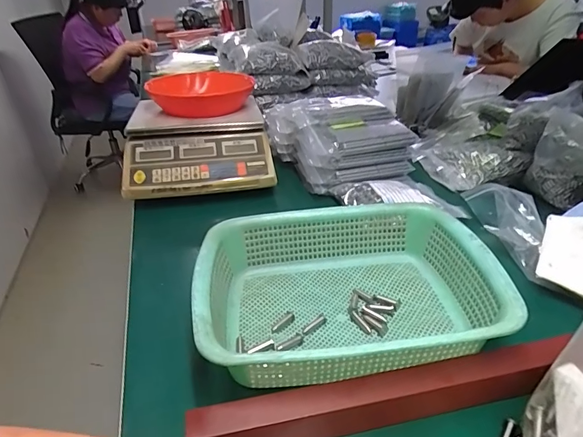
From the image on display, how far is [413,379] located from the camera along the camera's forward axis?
0.337 meters

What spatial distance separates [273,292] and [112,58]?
1.781 metres

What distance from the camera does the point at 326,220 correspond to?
49.6 centimetres

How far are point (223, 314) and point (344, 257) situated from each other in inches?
7.06

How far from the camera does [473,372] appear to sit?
34.1cm

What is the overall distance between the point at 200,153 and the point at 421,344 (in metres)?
0.511

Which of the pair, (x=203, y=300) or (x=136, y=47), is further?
(x=136, y=47)

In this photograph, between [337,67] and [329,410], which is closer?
[329,410]

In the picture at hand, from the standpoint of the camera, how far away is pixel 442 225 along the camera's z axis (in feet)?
1.537

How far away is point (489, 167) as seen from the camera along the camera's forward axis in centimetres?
69.8

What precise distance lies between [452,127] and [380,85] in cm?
65.7

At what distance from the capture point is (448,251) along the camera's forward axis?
0.467m

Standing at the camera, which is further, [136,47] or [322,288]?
[136,47]

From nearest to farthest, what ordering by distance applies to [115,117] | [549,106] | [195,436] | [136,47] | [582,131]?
[195,436], [582,131], [549,106], [136,47], [115,117]

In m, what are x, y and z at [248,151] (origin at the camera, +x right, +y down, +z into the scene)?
(-0.077, -0.119, 0.707)

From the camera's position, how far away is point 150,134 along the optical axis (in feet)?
2.244

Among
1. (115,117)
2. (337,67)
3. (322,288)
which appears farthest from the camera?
(115,117)

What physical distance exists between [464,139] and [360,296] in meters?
0.482

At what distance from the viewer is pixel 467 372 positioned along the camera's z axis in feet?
1.122

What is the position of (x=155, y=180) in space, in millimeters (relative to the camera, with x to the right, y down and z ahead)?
(-224, -62, 650)

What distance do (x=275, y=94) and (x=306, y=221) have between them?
2.021 feet

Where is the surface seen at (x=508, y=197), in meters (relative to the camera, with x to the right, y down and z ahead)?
(0.296, -0.029, 0.540)

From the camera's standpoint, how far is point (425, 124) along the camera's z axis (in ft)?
3.049
